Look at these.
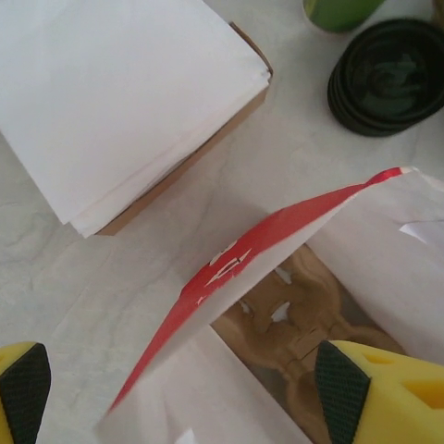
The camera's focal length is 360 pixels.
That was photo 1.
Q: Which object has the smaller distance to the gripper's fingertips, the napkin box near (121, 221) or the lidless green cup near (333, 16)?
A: The napkin box
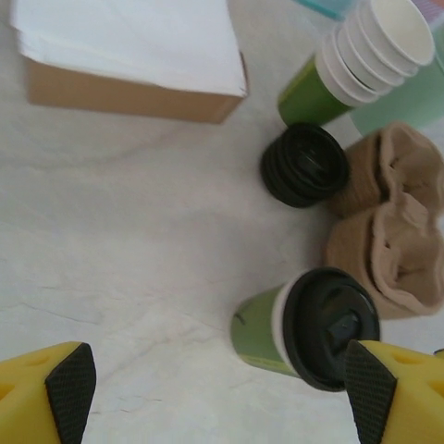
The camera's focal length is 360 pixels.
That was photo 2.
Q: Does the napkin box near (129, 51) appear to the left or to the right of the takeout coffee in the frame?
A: Left
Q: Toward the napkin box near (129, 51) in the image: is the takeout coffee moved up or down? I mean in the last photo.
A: Up
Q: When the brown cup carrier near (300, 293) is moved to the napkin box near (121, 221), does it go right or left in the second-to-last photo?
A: Left
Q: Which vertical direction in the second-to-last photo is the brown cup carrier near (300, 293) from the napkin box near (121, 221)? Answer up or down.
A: Down
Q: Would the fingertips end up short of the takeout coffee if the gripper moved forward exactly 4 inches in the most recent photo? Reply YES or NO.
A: YES
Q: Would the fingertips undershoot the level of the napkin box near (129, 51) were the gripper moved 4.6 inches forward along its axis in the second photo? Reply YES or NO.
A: YES
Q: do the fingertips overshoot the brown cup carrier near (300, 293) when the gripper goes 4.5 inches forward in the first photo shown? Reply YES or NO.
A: NO
